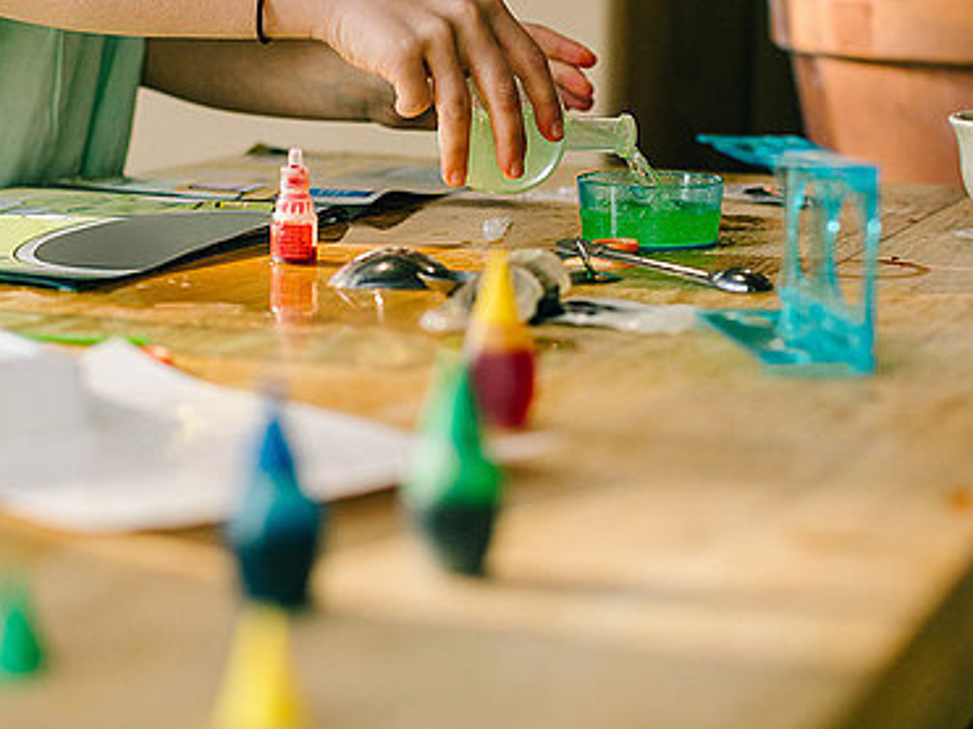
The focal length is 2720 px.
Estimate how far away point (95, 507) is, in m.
1.067
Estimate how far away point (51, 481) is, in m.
1.099
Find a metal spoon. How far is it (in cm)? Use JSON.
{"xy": [675, 268], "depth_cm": 151.3}
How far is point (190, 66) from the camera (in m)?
2.099
